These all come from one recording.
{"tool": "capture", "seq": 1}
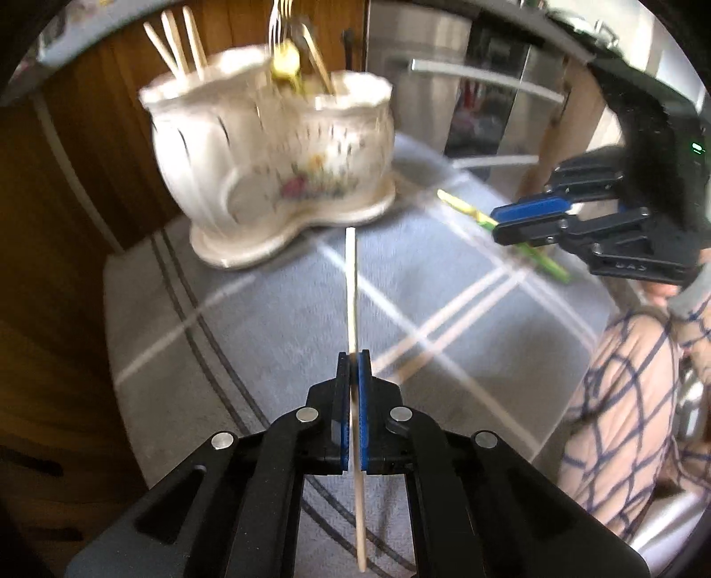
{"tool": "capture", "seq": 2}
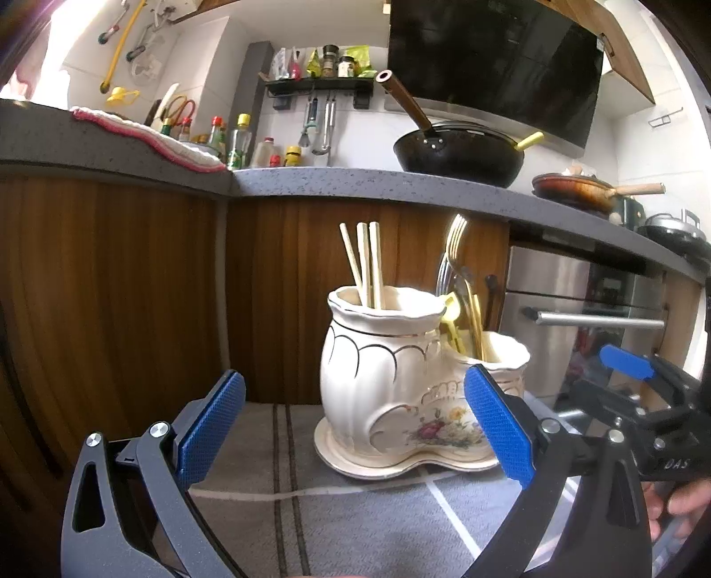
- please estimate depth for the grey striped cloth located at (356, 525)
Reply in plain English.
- Approximately 0.149 meters.
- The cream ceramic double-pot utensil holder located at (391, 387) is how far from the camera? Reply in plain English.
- Roughly 0.166 meters from the viewpoint.
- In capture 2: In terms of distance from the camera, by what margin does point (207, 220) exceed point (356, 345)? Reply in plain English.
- Roughly 0.199 meters farther from the camera.
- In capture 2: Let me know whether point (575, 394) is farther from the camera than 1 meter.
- Nope
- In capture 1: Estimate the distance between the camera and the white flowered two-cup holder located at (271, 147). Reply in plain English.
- That's 0.139 meters.
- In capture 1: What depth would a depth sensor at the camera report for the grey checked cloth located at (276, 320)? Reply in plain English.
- I'd say 0.190 meters.
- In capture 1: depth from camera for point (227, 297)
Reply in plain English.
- It's about 0.198 meters away.
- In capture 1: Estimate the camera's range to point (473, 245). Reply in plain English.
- Depth: 0.239 meters.
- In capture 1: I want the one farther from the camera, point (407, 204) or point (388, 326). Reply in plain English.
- I'd go with point (407, 204).
